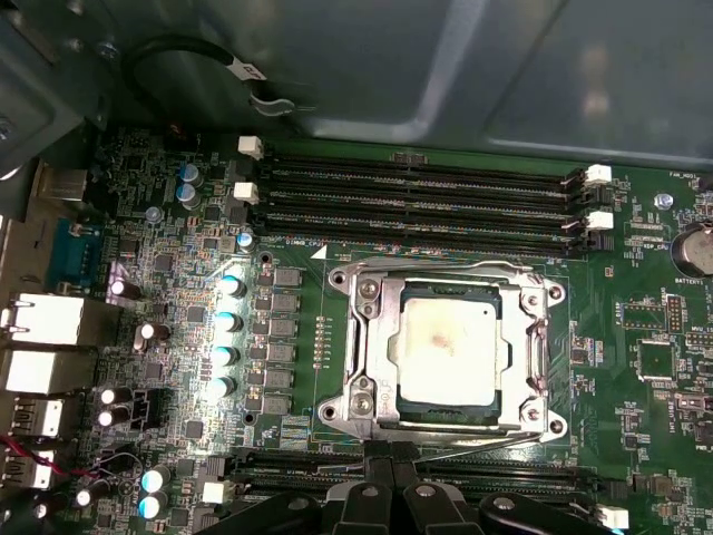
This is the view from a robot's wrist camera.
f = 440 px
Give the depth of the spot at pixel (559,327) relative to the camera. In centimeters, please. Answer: ~19.0cm
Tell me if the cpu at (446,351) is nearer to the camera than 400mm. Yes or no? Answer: yes
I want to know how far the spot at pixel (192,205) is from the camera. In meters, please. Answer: ~0.190m
